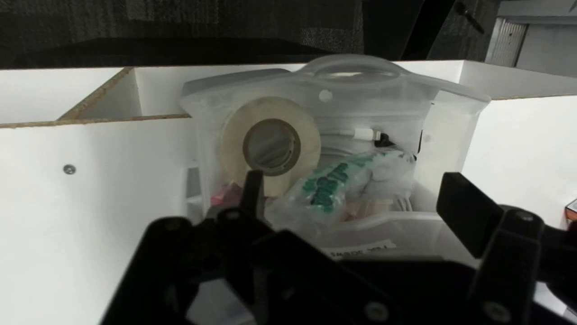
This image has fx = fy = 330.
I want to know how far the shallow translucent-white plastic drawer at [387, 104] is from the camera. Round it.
Around 20 cm.
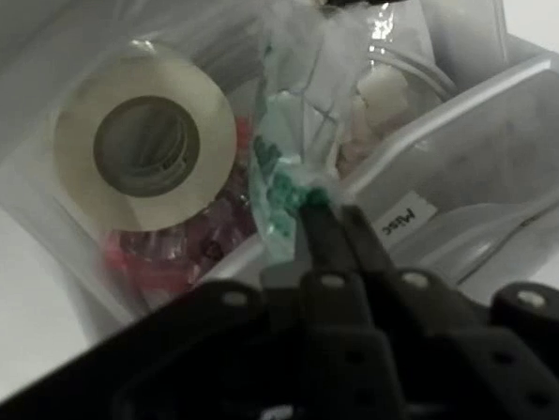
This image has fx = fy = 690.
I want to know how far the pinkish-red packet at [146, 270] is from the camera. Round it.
Around 23 cm.
